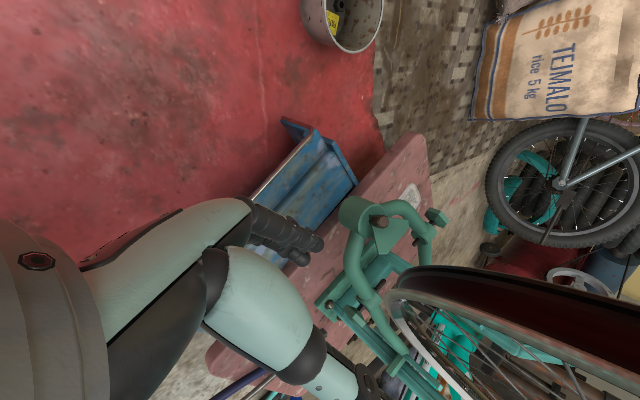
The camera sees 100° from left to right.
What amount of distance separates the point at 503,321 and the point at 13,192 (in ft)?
1.184

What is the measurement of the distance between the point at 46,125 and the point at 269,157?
0.215 meters

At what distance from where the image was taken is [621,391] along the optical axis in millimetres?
1342

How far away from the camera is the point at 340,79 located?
0.395 metres

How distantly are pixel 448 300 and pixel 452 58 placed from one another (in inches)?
22.21

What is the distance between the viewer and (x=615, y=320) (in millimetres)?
104

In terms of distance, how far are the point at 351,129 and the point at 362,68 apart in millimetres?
92

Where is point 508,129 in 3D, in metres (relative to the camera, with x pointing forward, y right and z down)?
(0.944, 0.658, -0.246)

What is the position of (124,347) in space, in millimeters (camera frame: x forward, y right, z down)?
(48, -34, 26)

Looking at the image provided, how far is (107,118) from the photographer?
24.5 centimetres

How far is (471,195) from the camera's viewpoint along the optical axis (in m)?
0.974

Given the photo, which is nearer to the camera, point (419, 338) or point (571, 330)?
point (571, 330)

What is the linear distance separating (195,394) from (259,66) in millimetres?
533

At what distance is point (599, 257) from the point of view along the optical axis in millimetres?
1270

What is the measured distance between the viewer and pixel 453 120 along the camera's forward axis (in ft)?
2.179

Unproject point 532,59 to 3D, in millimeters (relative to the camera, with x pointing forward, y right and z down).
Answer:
(537, 422, -279)

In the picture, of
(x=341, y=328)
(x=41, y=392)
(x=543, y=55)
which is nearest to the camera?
(x=41, y=392)

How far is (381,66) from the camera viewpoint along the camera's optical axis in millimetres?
438

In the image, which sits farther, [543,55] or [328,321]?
[543,55]

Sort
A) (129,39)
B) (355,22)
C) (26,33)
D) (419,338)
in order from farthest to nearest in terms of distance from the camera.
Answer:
(419,338) → (355,22) → (129,39) → (26,33)

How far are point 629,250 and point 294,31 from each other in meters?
1.533

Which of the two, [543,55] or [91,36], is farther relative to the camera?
[543,55]

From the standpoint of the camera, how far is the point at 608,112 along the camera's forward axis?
504mm
